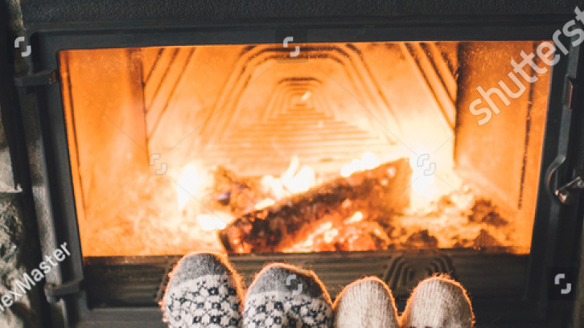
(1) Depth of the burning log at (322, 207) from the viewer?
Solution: 1.60 meters
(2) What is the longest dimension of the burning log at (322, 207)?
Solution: 0.30 meters
